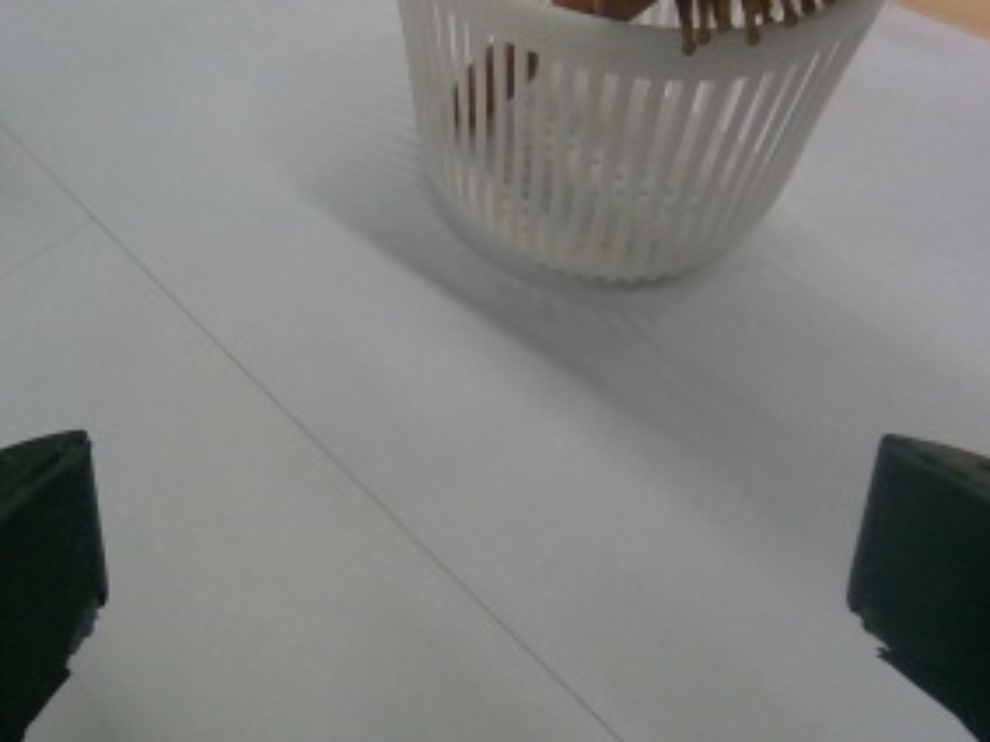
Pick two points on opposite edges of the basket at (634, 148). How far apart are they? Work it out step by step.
Real span ~ 11.6 cm
Opposite edges: (421, 143), (806, 143)
Span in the image = 806 - 421 = 385 px
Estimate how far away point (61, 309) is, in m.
0.271
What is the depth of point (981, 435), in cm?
21.3
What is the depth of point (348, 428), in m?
0.235
